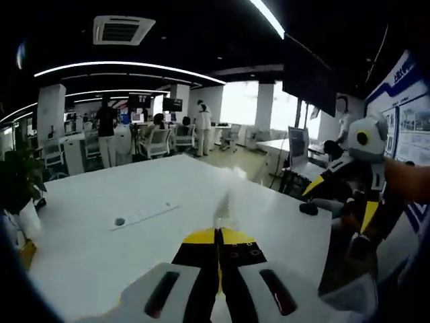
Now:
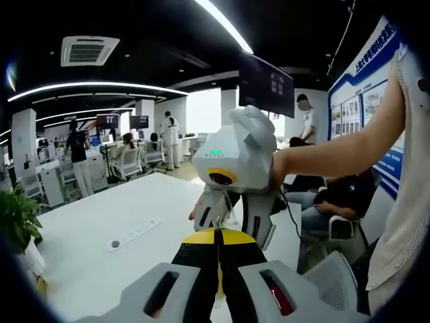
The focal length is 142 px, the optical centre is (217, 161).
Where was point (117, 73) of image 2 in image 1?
[152, 54]
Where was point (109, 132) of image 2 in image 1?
[141, 112]
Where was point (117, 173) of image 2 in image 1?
[144, 152]
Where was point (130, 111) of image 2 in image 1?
[164, 94]
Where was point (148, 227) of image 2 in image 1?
[162, 209]
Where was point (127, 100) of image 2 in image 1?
[162, 84]
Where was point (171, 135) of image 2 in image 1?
[203, 120]
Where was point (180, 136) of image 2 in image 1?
[213, 124]
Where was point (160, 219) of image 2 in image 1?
[178, 202]
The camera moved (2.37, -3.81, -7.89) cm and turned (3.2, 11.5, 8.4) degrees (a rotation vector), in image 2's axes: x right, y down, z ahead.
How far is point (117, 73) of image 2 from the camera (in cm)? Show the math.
In image 1: (152, 54)
Lens distortion: too large to triangulate
Depth ≈ 261.5 cm
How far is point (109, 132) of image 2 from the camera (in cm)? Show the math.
In image 1: (141, 112)
Lens distortion: too large to triangulate
Depth ≈ 272.8 cm
